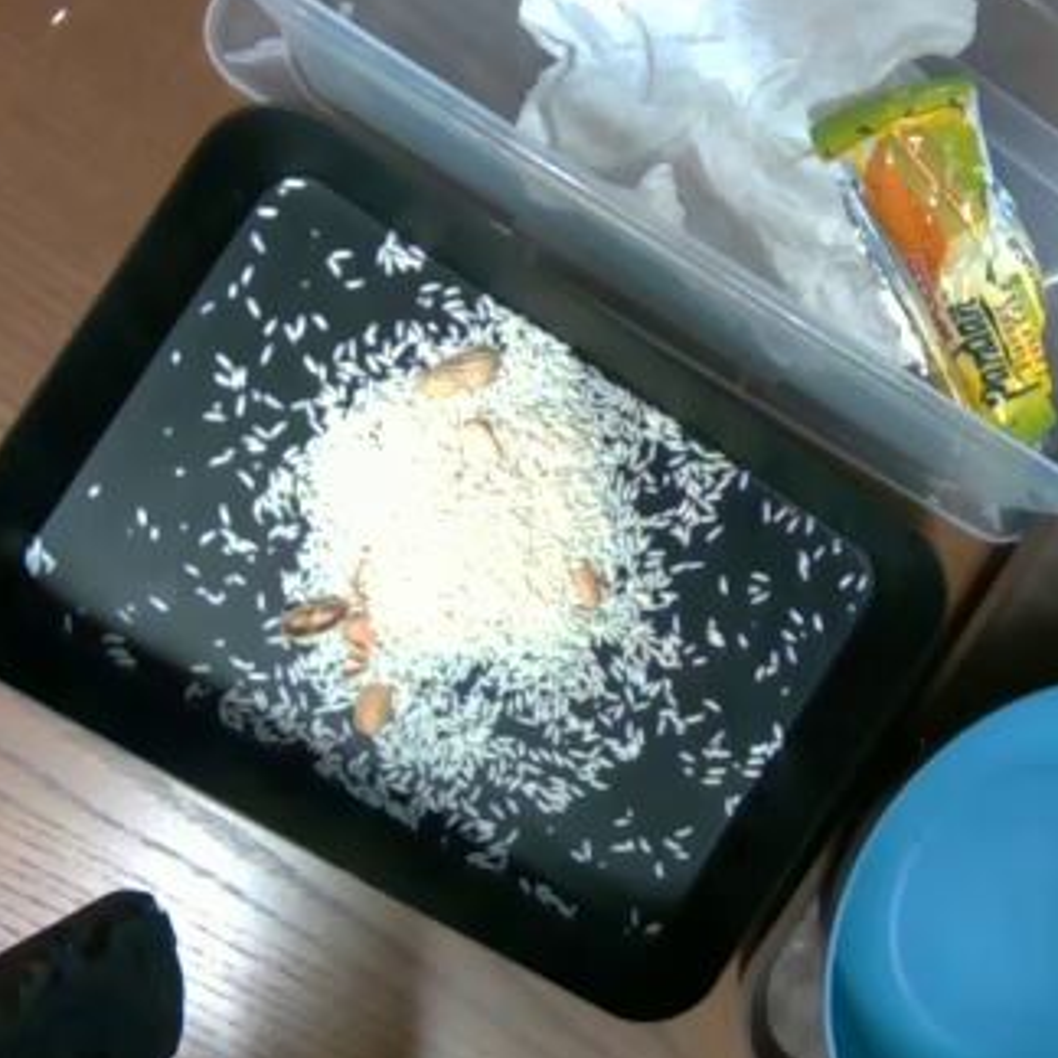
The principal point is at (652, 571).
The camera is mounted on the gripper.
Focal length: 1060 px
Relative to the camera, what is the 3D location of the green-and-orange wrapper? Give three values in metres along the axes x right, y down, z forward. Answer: (0.088, -0.115, 0.338)
